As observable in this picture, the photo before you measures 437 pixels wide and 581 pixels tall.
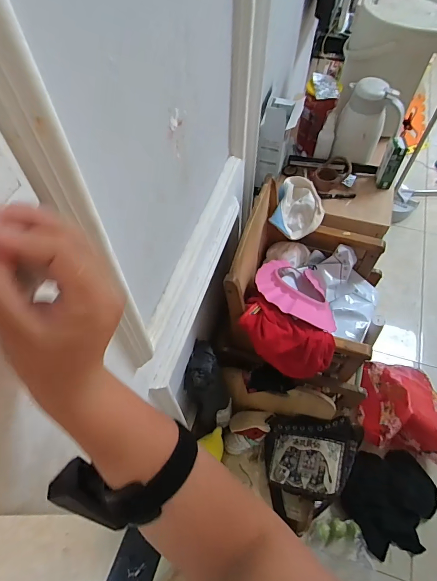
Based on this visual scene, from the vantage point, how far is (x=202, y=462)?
0.869 ft

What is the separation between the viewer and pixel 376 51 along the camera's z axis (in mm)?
1053

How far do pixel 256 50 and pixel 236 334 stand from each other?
2.077 feet

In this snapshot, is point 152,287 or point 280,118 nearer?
point 152,287

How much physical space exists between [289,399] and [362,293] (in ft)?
1.347

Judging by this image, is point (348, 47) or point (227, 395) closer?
point (227, 395)

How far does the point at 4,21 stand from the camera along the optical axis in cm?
16.8

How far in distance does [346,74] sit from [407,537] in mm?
1542

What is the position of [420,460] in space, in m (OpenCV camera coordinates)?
(0.742, 0.628, 1.224)

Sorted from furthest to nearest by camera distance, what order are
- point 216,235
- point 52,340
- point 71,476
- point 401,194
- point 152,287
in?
point 401,194 > point 216,235 > point 152,287 > point 71,476 > point 52,340

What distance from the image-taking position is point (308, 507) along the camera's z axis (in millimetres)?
914

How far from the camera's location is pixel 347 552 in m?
1.080

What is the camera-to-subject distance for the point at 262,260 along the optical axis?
106.4 cm

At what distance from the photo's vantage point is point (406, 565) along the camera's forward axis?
1.059 metres

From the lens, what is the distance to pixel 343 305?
1.059m

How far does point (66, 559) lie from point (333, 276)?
128.7 cm

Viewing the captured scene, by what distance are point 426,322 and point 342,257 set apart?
3.256 feet

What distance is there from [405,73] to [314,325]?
2.684 feet

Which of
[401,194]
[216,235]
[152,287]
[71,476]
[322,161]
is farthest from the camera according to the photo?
[401,194]

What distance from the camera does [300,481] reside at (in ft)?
3.009

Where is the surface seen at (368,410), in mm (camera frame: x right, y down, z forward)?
(561, 453, 1262)

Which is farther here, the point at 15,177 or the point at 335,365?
the point at 335,365

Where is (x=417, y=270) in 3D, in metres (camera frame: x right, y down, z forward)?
(1.063, -0.102, 1.848)
